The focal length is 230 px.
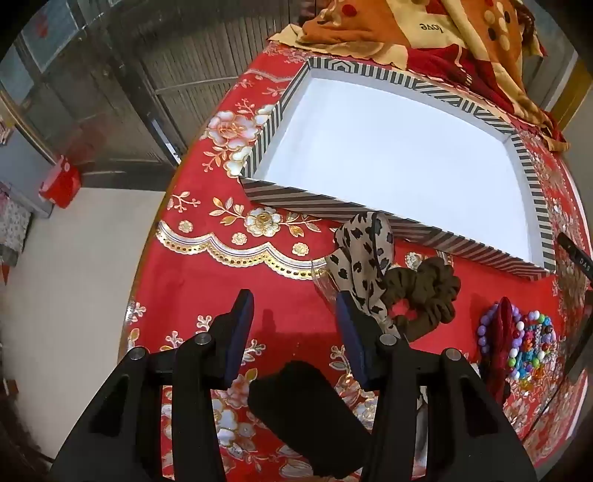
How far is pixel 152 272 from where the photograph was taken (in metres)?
0.167

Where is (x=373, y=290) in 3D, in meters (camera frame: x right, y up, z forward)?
(0.049, -0.029, 0.133)

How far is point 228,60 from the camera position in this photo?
583 mm

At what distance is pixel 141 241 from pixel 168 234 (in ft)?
4.027

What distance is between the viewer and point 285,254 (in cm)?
17.8

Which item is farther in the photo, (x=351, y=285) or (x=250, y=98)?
(x=250, y=98)

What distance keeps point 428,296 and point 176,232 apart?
206 millimetres

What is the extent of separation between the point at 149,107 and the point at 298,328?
3.758 ft

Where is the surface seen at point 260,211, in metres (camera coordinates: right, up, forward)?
(-0.028, 0.027, 0.191)

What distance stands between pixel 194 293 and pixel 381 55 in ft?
1.484

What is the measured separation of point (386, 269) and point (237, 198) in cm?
13.7

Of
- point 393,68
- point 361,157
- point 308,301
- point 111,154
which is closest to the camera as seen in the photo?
point 308,301

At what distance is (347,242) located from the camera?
0.461 ft

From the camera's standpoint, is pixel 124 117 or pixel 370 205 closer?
pixel 370 205

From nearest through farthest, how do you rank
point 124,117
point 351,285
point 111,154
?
1. point 351,285
2. point 124,117
3. point 111,154

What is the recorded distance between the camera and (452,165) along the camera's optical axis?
20.0 cm

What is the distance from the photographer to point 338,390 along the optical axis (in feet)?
0.455

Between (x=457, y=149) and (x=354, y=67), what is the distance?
17.2 centimetres

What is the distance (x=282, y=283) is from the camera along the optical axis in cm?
17.0

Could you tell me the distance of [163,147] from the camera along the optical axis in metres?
1.013

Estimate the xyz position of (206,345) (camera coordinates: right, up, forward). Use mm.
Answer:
(-32, -38, 74)

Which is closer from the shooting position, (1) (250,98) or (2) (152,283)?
(2) (152,283)

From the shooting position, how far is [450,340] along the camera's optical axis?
0.143 m
